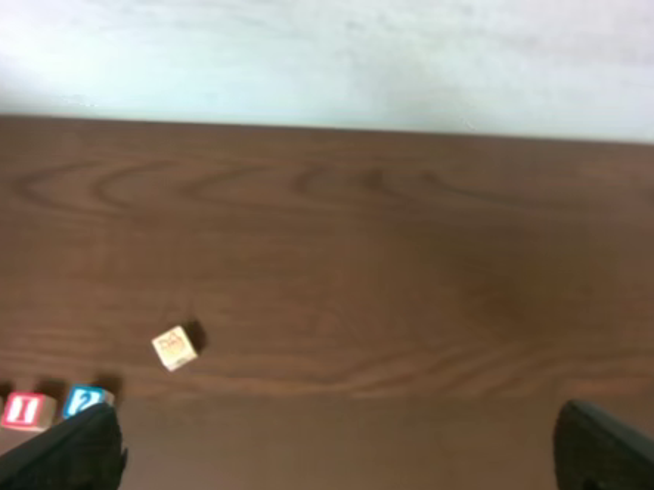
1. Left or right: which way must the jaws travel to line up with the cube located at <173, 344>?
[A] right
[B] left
B
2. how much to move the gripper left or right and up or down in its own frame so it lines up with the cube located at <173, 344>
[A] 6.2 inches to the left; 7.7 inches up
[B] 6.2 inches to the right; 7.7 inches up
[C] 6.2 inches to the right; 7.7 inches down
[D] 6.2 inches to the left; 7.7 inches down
D
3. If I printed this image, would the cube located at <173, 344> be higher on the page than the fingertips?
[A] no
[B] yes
B
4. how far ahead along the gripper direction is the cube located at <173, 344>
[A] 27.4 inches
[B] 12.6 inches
B
